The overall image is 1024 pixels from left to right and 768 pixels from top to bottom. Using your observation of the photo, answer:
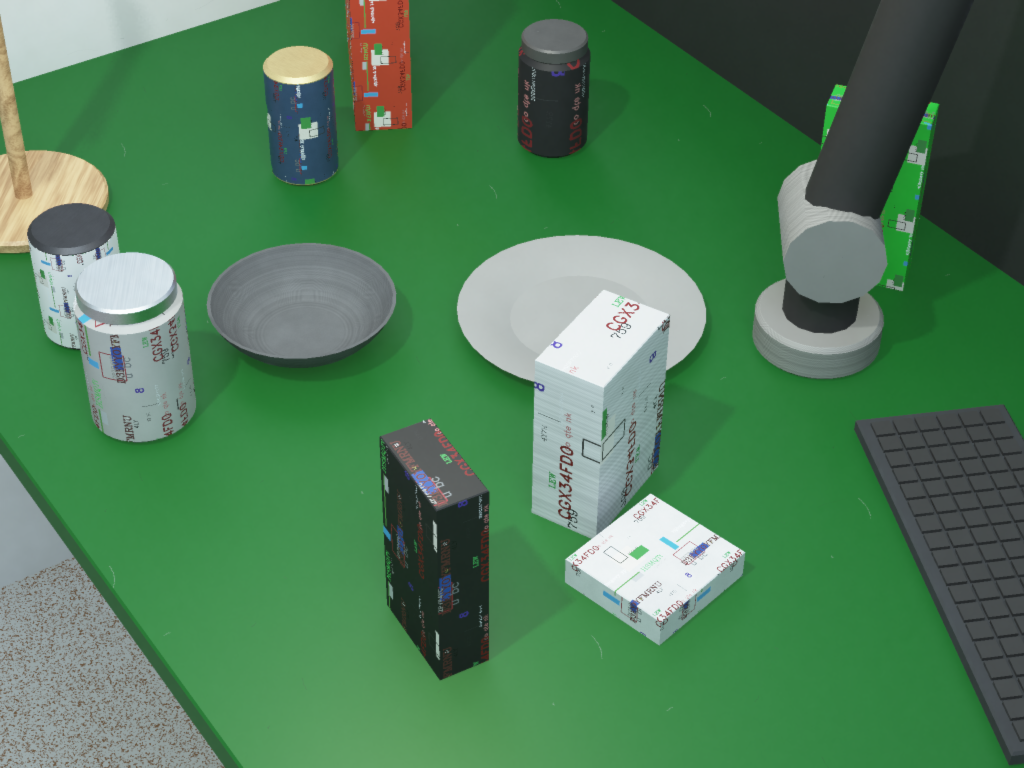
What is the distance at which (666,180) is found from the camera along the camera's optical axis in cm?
191.1

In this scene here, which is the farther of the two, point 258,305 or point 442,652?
point 258,305

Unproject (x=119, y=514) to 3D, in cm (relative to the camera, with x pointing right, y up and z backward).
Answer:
(-31.2, -10.4, -154.5)

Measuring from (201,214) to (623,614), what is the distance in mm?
647

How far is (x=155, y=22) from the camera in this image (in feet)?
6.880

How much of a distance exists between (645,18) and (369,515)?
821 mm

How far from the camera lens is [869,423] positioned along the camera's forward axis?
1.616 m

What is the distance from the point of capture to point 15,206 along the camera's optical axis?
1842mm

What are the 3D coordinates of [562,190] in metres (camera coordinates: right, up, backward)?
(0.049, 0.188, -1.896)

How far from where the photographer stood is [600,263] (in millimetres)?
1790

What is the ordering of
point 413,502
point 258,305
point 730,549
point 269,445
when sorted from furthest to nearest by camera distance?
1. point 258,305
2. point 269,445
3. point 730,549
4. point 413,502

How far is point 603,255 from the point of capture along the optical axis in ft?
5.892

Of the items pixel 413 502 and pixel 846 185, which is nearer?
pixel 413 502

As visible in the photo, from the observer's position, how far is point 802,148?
77.04 inches

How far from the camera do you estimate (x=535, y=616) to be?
4.809ft

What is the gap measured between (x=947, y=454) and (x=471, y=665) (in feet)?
1.448

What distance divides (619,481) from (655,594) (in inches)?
4.48
